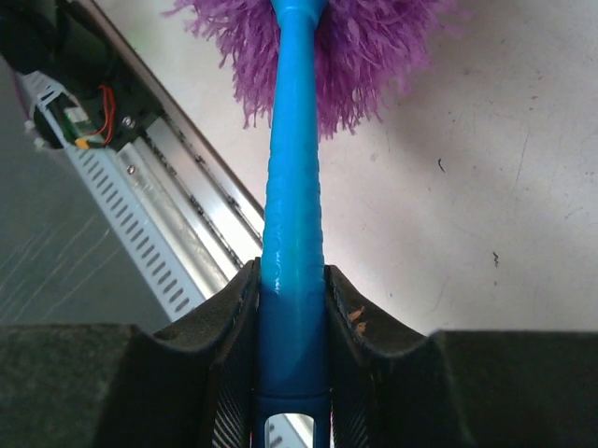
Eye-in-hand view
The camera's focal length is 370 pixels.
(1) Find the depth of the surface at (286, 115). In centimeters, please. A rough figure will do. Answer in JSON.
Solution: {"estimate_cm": 13}
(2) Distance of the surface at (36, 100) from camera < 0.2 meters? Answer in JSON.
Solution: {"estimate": false}
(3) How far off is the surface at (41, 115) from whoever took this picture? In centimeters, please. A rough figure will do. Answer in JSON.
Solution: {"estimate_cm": 43}
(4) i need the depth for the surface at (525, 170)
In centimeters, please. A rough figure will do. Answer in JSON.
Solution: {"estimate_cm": 28}
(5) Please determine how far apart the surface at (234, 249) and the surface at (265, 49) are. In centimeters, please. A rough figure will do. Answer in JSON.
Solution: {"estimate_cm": 19}
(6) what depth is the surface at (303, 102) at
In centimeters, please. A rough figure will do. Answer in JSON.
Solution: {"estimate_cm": 14}
